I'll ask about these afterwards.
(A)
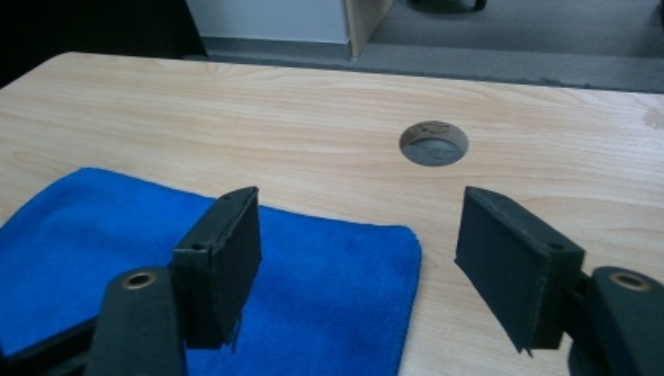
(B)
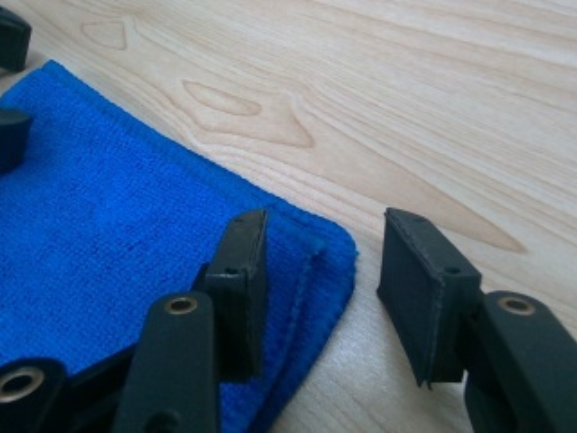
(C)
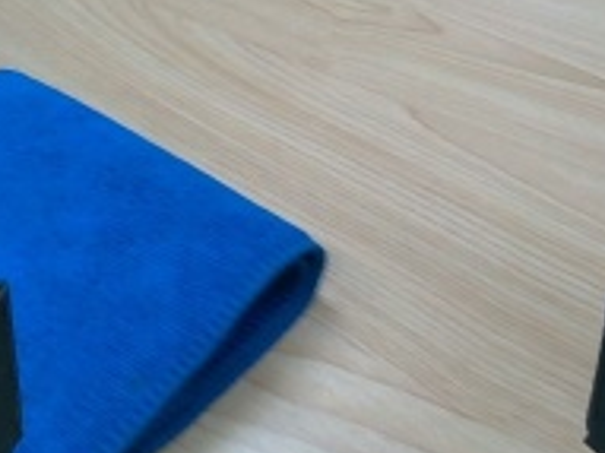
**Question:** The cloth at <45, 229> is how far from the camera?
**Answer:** 0.197 m

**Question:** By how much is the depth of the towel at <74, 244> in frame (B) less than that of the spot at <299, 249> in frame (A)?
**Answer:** 0.099 m

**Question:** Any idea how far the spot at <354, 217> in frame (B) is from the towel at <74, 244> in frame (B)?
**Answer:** 0.079 m

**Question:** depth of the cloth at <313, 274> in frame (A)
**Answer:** 0.189 m

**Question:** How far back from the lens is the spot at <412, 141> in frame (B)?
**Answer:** 0.131 m

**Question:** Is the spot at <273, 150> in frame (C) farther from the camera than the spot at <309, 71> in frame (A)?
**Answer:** nope

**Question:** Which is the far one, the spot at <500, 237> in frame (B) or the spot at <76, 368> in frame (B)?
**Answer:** the spot at <500, 237> in frame (B)

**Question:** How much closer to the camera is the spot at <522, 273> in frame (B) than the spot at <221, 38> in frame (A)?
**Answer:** 1.584 m

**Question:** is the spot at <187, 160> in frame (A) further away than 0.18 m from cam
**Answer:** yep

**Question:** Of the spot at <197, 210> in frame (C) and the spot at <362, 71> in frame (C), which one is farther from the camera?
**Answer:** the spot at <362, 71> in frame (C)

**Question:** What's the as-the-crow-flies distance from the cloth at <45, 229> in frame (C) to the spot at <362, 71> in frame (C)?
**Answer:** 0.138 m

